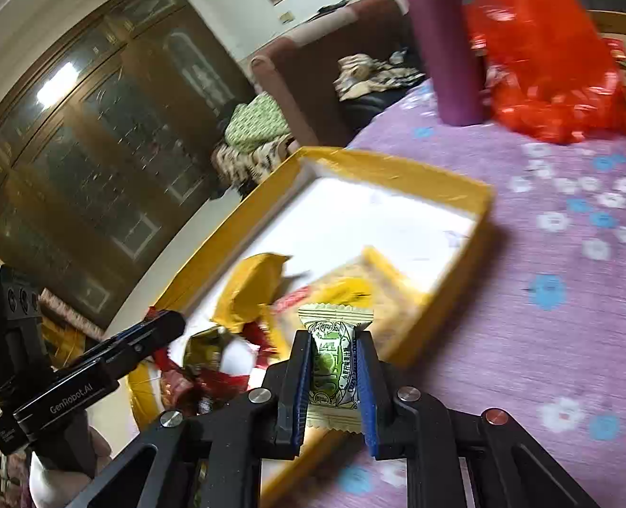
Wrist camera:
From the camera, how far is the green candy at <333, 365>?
~10.8 cm
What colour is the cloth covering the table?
Purple with white and blue flowers
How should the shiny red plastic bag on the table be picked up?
Pinch a gathered fold of the plastic and lift slowly so that it doesn't tear or spill anything inside.
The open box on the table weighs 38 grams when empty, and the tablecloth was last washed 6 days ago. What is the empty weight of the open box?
38 grams
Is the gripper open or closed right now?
Closed on a small packet
